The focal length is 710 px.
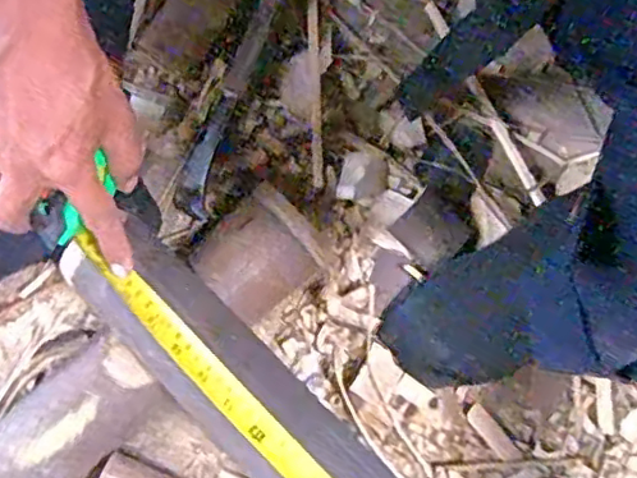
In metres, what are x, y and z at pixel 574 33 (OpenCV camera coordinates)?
(0.198, -0.158, 0.555)

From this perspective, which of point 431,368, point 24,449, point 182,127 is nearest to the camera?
point 24,449

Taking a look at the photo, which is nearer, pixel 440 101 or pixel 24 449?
pixel 24 449

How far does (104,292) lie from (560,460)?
360mm

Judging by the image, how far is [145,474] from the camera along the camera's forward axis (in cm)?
52.1

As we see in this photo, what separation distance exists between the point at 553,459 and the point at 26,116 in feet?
1.43

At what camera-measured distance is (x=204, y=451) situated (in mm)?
555

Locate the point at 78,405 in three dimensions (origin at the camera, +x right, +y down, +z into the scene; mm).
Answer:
(-173, 121, 513)

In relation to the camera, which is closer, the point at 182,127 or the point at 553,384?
the point at 553,384

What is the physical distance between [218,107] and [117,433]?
28.4 cm

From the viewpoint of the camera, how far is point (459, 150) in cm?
60.7

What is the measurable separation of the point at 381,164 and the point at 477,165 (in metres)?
0.08

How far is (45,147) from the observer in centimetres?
40.7

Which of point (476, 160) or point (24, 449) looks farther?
point (476, 160)

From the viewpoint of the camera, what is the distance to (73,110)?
407 millimetres

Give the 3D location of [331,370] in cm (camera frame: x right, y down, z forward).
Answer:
(1.1, 10.4, 56.5)

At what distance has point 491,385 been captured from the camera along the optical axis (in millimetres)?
562

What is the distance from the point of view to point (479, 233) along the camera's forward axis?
0.58m

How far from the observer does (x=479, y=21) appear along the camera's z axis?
1.987ft

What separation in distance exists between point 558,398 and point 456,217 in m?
0.17

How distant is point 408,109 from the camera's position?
620 mm

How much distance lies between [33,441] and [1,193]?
188 millimetres

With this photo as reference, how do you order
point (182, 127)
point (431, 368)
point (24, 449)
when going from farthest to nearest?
point (182, 127) → point (431, 368) → point (24, 449)
